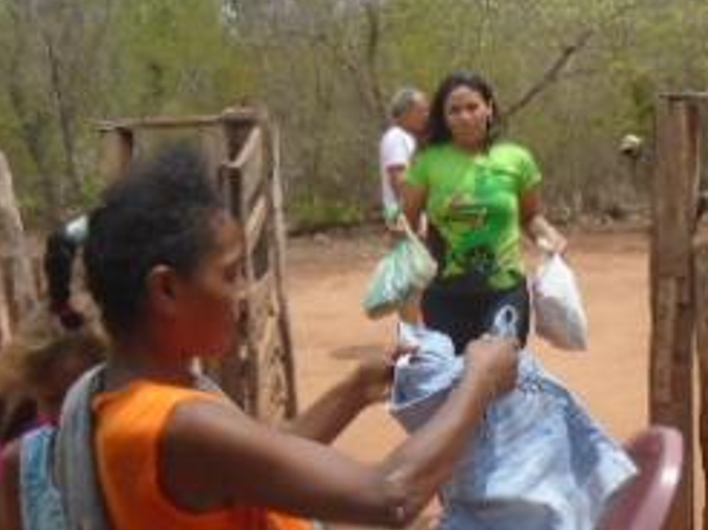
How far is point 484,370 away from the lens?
5.53 feet

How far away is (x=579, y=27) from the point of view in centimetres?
1582

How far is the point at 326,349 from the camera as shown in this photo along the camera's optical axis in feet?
30.8

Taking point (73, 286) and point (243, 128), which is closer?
point (73, 286)

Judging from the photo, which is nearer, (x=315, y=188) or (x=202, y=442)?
(x=202, y=442)

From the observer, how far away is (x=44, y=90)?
53.9 ft

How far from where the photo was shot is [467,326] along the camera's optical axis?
4724 millimetres

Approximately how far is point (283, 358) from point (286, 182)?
409 inches

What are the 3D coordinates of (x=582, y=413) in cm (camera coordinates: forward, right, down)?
(232, 41, 27)

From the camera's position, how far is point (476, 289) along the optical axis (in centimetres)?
473

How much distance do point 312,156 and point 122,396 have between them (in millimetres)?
14592

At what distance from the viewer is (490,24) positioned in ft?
52.5

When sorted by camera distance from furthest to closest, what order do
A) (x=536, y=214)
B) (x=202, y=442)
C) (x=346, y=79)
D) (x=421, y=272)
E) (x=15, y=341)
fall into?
(x=346, y=79) → (x=536, y=214) → (x=421, y=272) → (x=15, y=341) → (x=202, y=442)

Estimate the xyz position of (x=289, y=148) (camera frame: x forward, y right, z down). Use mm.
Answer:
(16316, -771, -1415)

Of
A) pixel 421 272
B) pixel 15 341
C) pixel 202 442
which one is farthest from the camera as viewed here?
pixel 421 272

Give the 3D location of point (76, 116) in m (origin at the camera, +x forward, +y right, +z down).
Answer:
(16.47, -3.33, -1.78)

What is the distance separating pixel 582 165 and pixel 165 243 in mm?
14846

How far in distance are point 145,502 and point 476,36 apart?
14.7 m

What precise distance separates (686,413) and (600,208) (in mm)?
11285

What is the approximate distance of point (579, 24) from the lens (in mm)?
15818

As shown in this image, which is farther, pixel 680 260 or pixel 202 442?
pixel 680 260

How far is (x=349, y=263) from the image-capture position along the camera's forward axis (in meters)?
13.2

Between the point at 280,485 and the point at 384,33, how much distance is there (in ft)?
48.4
